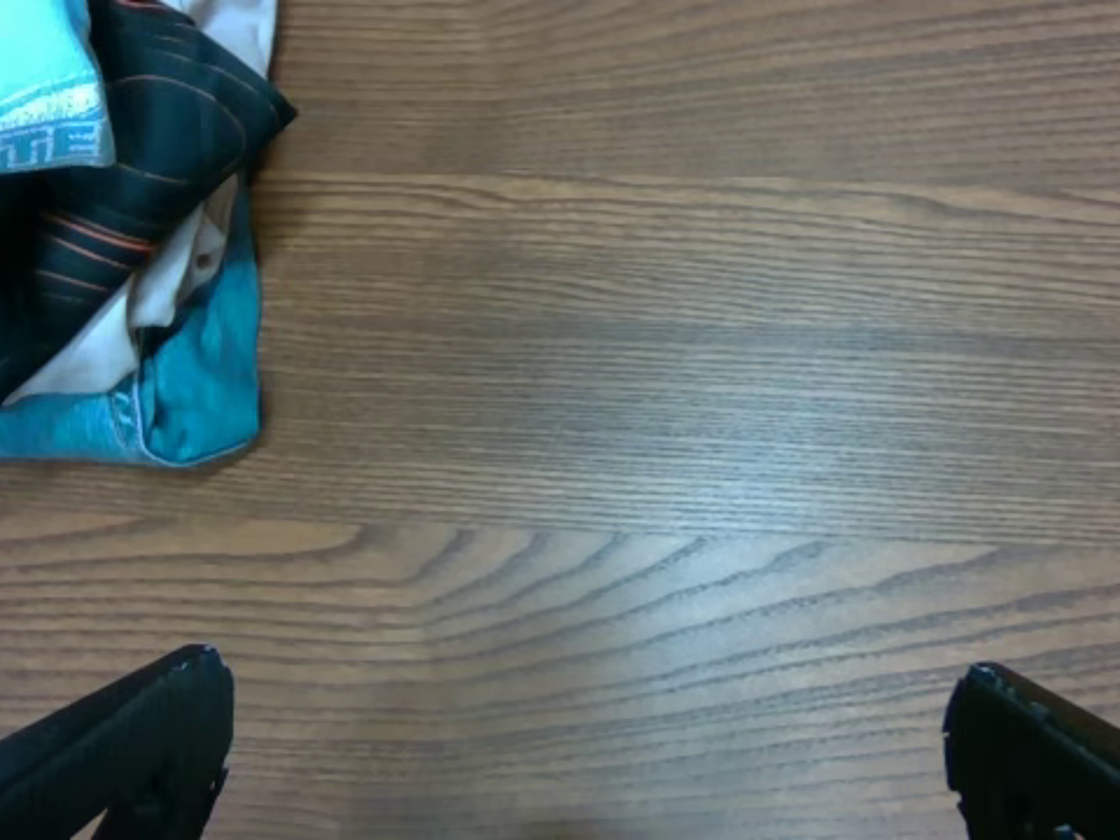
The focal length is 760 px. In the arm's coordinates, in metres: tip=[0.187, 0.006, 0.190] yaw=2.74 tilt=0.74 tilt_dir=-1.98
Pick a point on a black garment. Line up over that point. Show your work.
Black garment: pixel (66, 229)
Spot straight below the gripper: (588, 660)
Error right in the image ≈ -0.166 m
Error up in the image ≈ 0.129 m
Image right, in the arm's axes = (cos(yaw), sin(yaw)) = (cos(2.74), sin(2.74)) = (-0.920, 0.391)
Image up, in the arm's axes = (-sin(yaw), cos(yaw)) = (-0.391, -0.920)
Move = error right × image right + error up × image up = -0.166 × (-0.920, 0.391) + 0.129 × (-0.391, -0.920) = (0.102, -0.184) m
Target = tip + move = (0.187, 0.006) + (0.102, -0.184) = (0.289, -0.178) m
Distance to move = √(0.102² + (-0.184)²) = 0.210 m
Already lined up (within 0.02 m)? 0.210 ≥ 0.02, so no
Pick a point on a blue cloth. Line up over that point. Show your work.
Blue cloth: pixel (176, 418)
Spot straight below the gripper: (588, 660)
Error right in the image ≈ -0.157 m
Error up in the image ≈ 0.086 m
Image right, in the arm's axes = (cos(yaw), sin(yaw)) = (cos(2.74), sin(2.74)) = (-0.920, 0.391)
Image up, in the arm's axes = (-sin(yaw), cos(yaw)) = (-0.391, -0.920)
Move = error right × image right + error up × image up = -0.157 × (-0.920, 0.391) + 0.086 × (-0.391, -0.920) = (0.111, -0.141) m
Target = tip + move = (0.187, 0.006) + (0.111, -0.141) = (0.298, -0.135) m
Distance to move = √(0.111² + (-0.141)²) = 0.179 m
Already lined up (within 0.02 m)? 0.179 ≥ 0.02, so no
